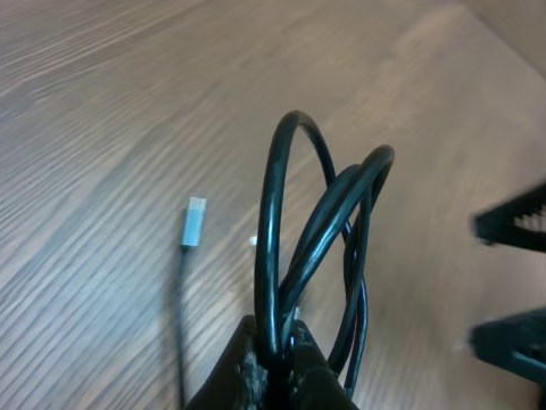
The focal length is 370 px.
Depth comparison between the spot at pixel (x=75, y=267) and the spot at pixel (x=521, y=211): which is farther? Answer in a sentence.
I'd go with the spot at pixel (x=75, y=267).
What's the distance from my viewpoint to the spot at pixel (x=115, y=358)? Answer in a sentence.
That's 272 millimeters.
Estimate how far from the lens the spot at pixel (x=85, y=201) is. Answer in a sentence.
Its depth is about 306 millimeters.
If you measured straight from the spot at pixel (x=218, y=269) to the spot at pixel (x=85, y=201) with a ruler, what would you get? Tell me briefly.
Approximately 123 millimeters.
How far from the camera would you say the spot at pixel (x=75, y=197) is? Tell me briefly.
Depth: 305 millimeters.
How long would a straight line from the spot at pixel (x=75, y=197) to the spot at pixel (x=521, y=211) be? Tell me briefly.
roughly 321 millimeters
